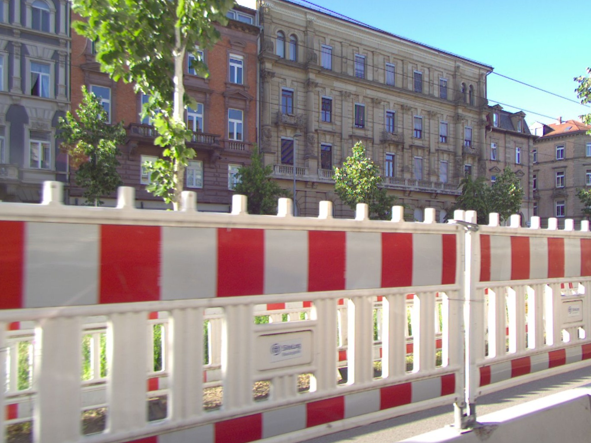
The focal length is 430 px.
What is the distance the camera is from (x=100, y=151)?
12437 millimetres

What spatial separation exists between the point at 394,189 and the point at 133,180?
21748 millimetres

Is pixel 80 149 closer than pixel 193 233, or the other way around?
pixel 193 233

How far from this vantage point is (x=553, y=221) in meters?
57.5

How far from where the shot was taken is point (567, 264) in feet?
9.33

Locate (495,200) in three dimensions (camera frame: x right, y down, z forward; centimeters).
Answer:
(1059, -106, 2251)

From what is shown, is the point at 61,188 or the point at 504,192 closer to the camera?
the point at 504,192

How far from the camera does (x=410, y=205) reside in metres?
38.8

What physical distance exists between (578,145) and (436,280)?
6569 cm

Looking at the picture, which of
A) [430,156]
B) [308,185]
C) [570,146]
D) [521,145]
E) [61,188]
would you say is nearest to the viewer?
[61,188]

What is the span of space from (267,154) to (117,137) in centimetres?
1874

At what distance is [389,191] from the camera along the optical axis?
3735cm

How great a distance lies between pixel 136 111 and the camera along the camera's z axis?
475 cm

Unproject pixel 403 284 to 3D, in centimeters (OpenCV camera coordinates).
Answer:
(52, 29, 203)

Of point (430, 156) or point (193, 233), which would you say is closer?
point (193, 233)

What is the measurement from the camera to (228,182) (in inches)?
1208

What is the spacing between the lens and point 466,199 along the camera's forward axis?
3517 centimetres

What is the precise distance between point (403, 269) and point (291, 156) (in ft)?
103

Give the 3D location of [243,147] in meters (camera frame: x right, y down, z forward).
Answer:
(-3.73, -5.06, 30.87)

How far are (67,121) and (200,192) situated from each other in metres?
16.9

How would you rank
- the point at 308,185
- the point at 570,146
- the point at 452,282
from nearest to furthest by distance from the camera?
the point at 452,282 < the point at 308,185 < the point at 570,146

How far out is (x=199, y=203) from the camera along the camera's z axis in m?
29.2

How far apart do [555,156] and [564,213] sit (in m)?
7.51
